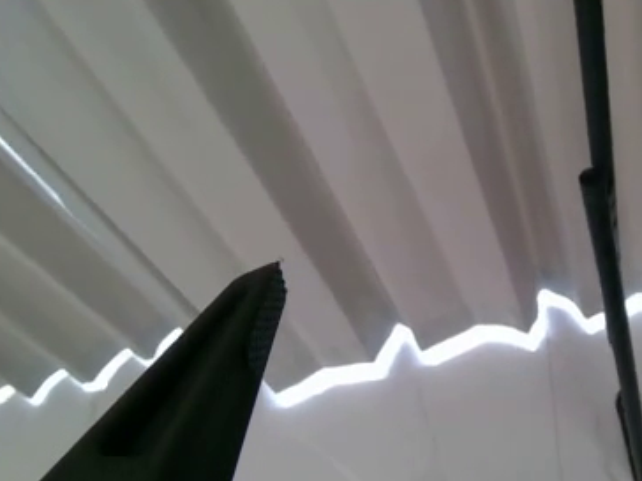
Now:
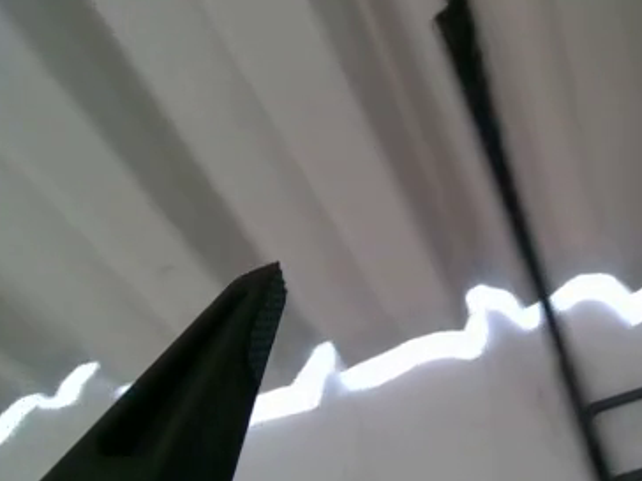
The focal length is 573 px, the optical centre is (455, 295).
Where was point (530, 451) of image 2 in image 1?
[585, 473]
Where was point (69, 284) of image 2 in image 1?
[186, 272]
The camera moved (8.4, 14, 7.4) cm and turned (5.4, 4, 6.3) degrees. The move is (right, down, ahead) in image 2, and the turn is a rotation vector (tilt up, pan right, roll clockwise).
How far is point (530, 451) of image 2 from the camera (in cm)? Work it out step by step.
Same point in image 1: (585, 473)
Lens distortion: small
Corrected for the turn = (585, 473) rotated by (-5.4, -4, -6.3) degrees = (569, 517)
Parallax in y = 517 - 451 = 66 px
Pixels from centre = 517 - 295 = 222 px
Depth = (focal length · move down - pixels from centre · move ahead) / parallax = (573 · 14 - 222 · 7.4) / 66 = (8022 - 1642.8) / 66 = 6379.2 / 66 = 96.7 cm
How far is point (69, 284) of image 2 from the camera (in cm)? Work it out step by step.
Same point in image 1: (186, 272)
Lens distortion: small
Corrected for the turn = (186, 272) rotated by (-5.4, -4, -6.3) degrees = (137, 359)
Parallax in y = 359 - 284 = 75 px
Pixels from centre = 359 - 295 = 64 px
Depth = (focal length · move down - pixels from centre · move ahead) / parallax = (573 · 14 - 64 · 7.4) / 75 = (8022 - 473.6) / 75 = 7548.4 / 75 = 100.6 cm
